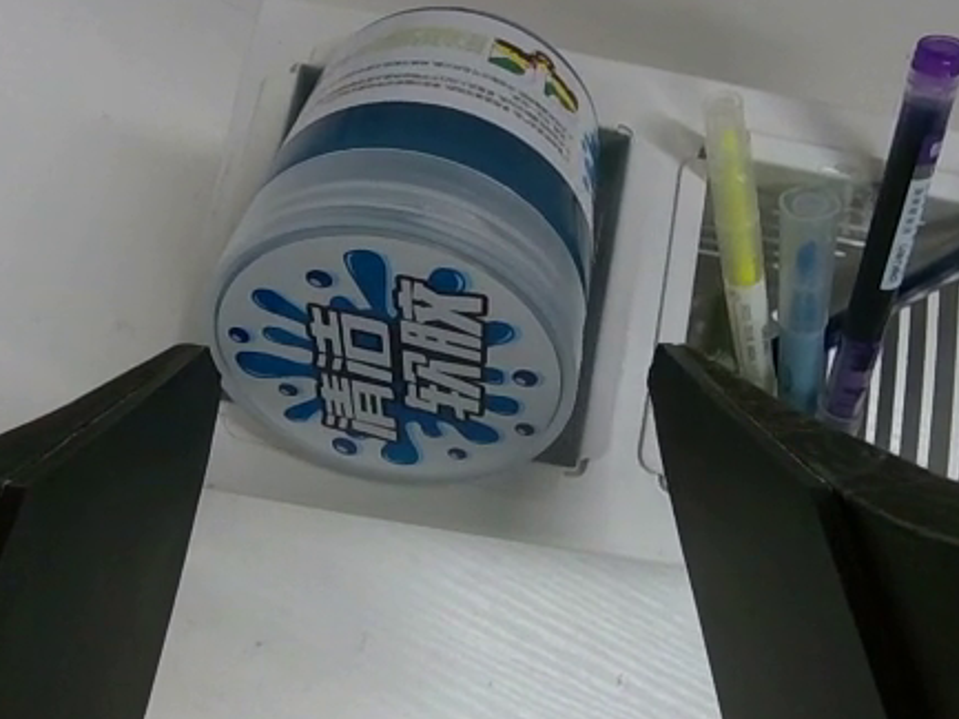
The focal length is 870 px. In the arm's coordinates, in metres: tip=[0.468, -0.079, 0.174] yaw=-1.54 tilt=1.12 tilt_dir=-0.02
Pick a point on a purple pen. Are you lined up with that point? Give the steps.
Purple pen: pixel (937, 65)
Where the gripper would land if it went straight down: (430, 361)
Offset right in the image ≈ 0.102 m
Offset up in the image ≈ 0.059 m
Image right, in the arm's axes = (cos(yaw), sin(yaw)) = (cos(-1.54), sin(-1.54)) = (0.031, -1.000)
Image up, in the arm's axes = (-sin(yaw), cos(yaw)) = (1.000, 0.031)
Move = offset right * image right + offset up * image up = 0.102 * (0.031, -1.000) + 0.059 * (1.000, 0.031) = (0.062, -0.100) m
New position = tip + move = (0.468, -0.079) + (0.062, -0.100) = (0.530, -0.179) m
Distance to move = sqrt(0.062^2 + (-0.100)^2) = 0.118 m
Lined up (within 0.02 m)? 0.118 >= 0.02, so no
